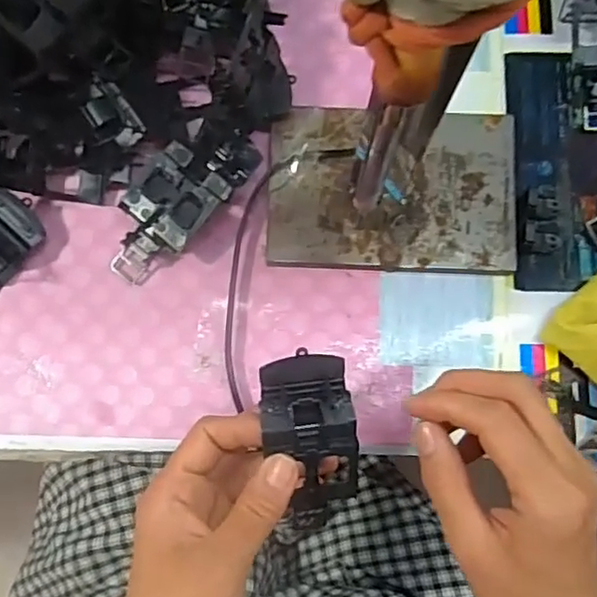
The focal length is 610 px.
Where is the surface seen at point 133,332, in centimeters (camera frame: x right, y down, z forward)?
(-9.9, 2.1, 36.6)

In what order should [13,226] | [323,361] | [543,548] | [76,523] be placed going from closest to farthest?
[543,548] → [323,361] → [13,226] → [76,523]

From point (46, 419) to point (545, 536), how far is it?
273mm

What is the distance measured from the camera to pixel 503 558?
0.855ft

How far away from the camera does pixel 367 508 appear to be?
468mm

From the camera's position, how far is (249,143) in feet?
1.215

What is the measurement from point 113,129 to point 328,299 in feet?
0.513

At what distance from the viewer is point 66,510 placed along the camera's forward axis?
45.2 centimetres

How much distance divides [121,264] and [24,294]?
0.197 ft

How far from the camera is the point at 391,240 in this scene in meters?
0.370

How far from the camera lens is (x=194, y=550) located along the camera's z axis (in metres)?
0.270

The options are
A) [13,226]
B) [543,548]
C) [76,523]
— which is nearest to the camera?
[543,548]

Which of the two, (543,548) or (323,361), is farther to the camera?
(323,361)

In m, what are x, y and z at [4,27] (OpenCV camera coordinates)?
(-0.144, -0.131, 0.307)

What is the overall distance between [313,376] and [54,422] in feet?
0.546

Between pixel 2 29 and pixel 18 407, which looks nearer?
pixel 2 29

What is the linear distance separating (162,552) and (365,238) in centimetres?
20.7

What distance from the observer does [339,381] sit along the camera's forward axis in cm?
29.3

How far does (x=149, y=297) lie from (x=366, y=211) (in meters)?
0.140

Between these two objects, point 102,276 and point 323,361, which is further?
point 102,276

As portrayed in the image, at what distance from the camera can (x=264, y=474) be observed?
10.96 inches

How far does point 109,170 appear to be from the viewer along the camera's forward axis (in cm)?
37.2

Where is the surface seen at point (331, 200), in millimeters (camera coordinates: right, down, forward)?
(20, -58, 372)
